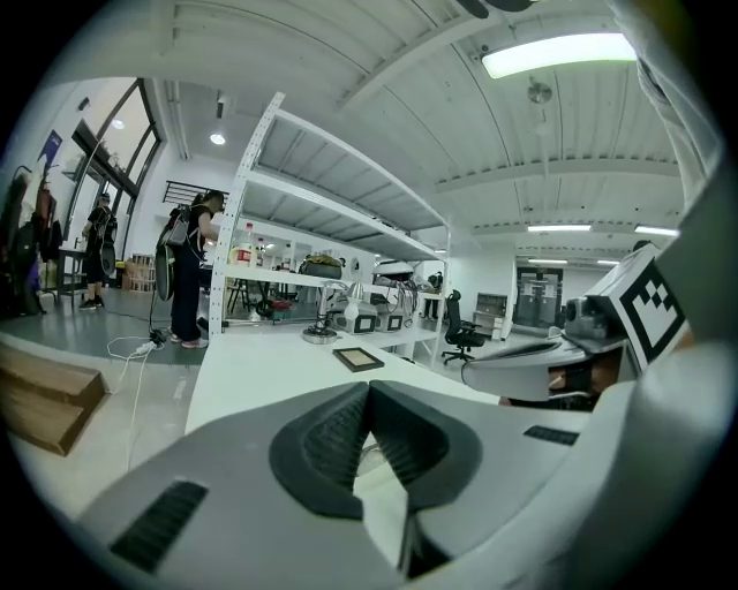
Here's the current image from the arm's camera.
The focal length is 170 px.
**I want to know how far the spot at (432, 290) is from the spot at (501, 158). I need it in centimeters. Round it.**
My estimate is 202cm.

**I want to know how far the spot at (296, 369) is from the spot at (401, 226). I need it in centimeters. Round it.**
My estimate is 204cm.

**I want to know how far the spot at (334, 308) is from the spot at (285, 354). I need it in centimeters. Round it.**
My estimate is 88cm.

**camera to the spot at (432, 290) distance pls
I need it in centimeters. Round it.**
I'd estimate 171cm.

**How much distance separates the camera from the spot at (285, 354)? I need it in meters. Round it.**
The depth is 0.50m.

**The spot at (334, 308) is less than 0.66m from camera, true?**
Nope.

